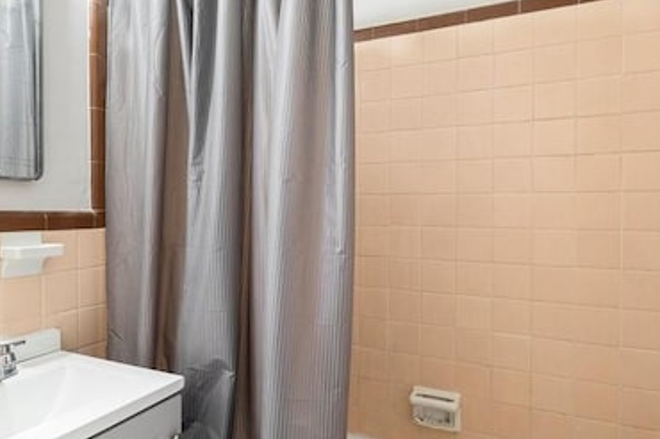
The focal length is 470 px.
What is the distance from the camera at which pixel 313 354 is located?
106 centimetres

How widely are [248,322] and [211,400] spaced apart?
221 millimetres

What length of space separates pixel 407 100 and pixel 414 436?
125 cm

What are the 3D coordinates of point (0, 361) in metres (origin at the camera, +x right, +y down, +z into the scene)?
(-0.74, 0.32, 0.98)

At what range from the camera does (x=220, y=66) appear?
1141 mm

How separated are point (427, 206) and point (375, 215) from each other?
0.66 feet

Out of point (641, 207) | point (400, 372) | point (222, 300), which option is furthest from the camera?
point (400, 372)

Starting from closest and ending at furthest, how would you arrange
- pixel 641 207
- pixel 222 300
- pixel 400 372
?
1. pixel 222 300
2. pixel 641 207
3. pixel 400 372

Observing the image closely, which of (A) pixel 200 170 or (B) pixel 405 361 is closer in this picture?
(A) pixel 200 170

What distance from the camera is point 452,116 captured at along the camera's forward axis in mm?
1749

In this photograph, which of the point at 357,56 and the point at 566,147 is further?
the point at 357,56

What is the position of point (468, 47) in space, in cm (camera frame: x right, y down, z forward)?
(47, -61, 172)

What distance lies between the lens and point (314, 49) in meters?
1.07

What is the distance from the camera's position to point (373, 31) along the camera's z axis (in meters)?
1.87

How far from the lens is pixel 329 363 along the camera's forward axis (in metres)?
1.05

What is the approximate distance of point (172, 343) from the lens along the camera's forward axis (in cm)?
128

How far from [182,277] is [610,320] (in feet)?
4.36

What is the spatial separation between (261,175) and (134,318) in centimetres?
58

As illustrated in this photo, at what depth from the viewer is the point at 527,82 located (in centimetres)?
165

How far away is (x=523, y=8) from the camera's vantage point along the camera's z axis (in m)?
1.65

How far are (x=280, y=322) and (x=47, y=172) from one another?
0.76 m

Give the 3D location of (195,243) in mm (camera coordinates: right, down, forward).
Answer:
(-358, 64, 1197)
